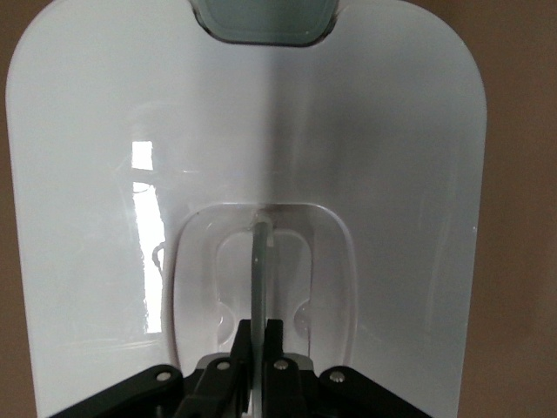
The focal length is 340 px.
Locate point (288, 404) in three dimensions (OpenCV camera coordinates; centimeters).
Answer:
(0.2, 5.2, 9.0)

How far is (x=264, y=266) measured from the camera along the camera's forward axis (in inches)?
6.36

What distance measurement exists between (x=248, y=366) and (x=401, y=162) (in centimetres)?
12.6

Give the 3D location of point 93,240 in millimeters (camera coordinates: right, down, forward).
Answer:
(-96, 14, 171)

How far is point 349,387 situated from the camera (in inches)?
4.08

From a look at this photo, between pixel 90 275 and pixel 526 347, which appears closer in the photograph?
pixel 90 275

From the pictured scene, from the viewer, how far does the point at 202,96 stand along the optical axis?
0.163 m

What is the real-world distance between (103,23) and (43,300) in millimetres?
135

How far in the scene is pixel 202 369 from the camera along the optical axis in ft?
0.401

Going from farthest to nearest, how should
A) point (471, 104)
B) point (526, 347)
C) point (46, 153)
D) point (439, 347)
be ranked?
1. point (526, 347)
2. point (439, 347)
3. point (471, 104)
4. point (46, 153)

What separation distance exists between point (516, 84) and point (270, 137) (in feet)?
0.893

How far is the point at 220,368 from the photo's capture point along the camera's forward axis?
116 millimetres

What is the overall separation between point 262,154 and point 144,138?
0.193ft

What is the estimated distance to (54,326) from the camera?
0.169 metres

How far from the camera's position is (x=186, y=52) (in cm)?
15.8

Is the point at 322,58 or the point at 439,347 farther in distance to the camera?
the point at 439,347

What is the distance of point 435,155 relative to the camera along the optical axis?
0.181m
